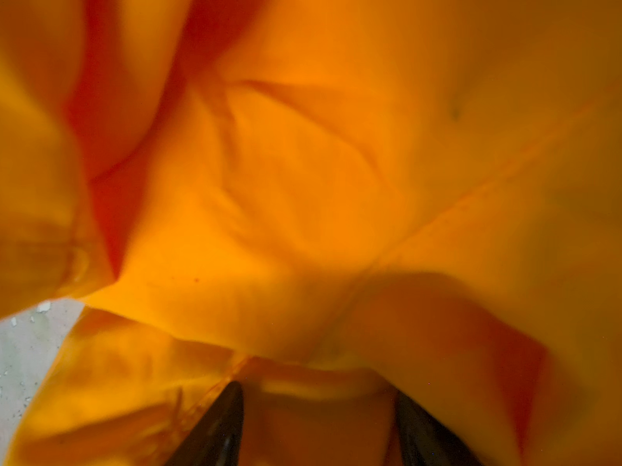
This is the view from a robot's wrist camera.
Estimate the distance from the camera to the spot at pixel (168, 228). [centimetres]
8.1 centimeters
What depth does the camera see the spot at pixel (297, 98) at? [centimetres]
7.4 centimeters
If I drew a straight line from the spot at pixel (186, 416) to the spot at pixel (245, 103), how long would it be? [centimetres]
10.5 centimeters
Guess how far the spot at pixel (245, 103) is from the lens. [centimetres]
7.4 centimeters
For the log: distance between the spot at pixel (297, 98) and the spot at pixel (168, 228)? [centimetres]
5.3 centimeters
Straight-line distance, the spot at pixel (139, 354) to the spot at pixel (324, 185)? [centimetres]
9.4 centimeters
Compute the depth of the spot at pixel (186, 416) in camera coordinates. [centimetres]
9.7 centimeters
